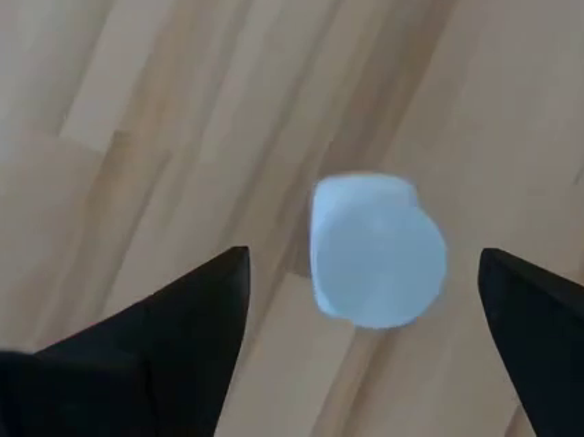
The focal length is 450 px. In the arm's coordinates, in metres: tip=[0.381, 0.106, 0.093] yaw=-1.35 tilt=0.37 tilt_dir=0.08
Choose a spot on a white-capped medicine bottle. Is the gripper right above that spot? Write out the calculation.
White-capped medicine bottle: at (379, 248)
Spot straight below the gripper: (364, 262)
Gap right in the image ≈ 0.005 m
Gap up in the image ≈ 0.003 m
Image right, in the arm's axes = (cos(yaw), sin(yaw)) = (cos(-1.35), sin(-1.35)) = (0.219, -0.976)
Image up, in the arm's axes = (-sin(yaw), cos(yaw)) = (0.976, 0.219)
Move = gap right × image right + gap up × image up = 0.005 × (0.219, -0.976) + 0.003 × (0.976, 0.219) = (0.004, -0.004) m
New position = tip + move = (0.381, 0.106) + (0.004, -0.004) = (0.385, 0.102) m
Distance to move = √(0.004² + (-0.004)²) = 0.006 m
Lined up (within 0.02 m)? 0.006 < 0.02, so yes
